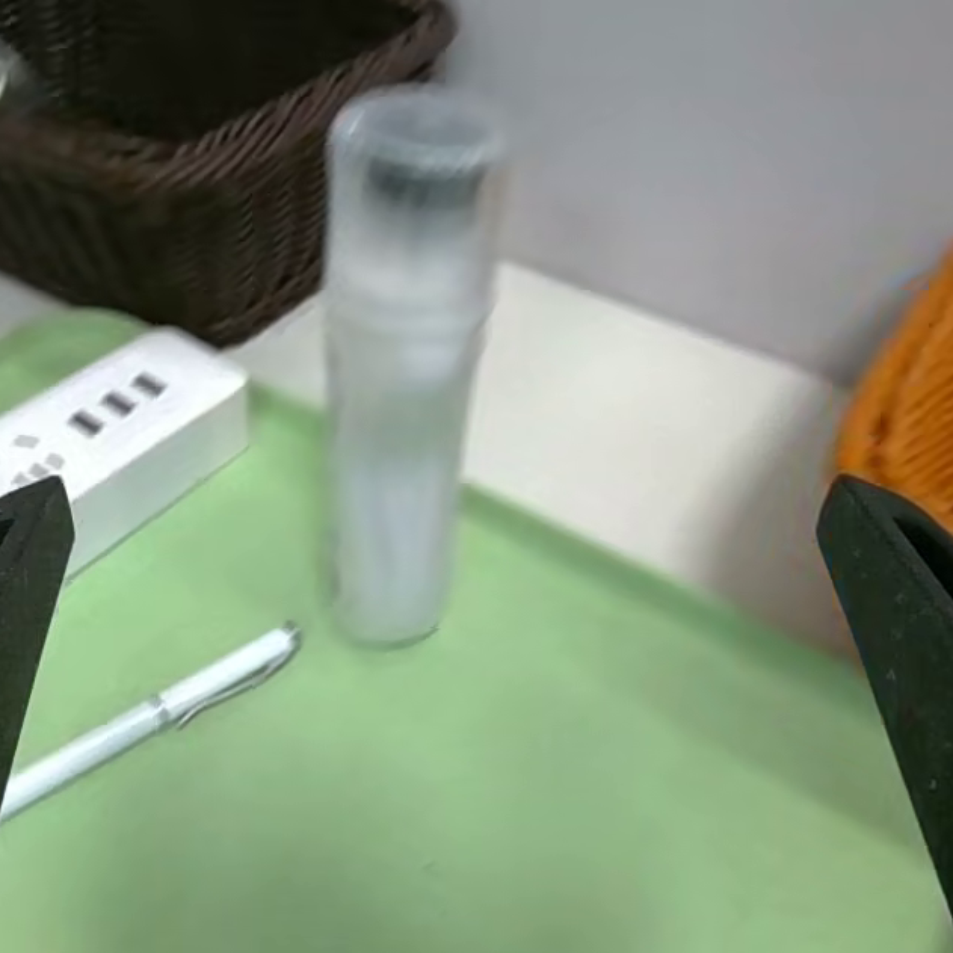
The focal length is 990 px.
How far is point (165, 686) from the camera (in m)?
0.289
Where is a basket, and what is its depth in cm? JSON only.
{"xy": [130, 194], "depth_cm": 32.5}
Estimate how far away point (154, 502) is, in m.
0.338
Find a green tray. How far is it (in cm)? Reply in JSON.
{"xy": [526, 848], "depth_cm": 25.5}
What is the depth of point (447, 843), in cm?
25.6
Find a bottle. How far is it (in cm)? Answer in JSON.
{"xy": [413, 138], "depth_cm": 19.9}
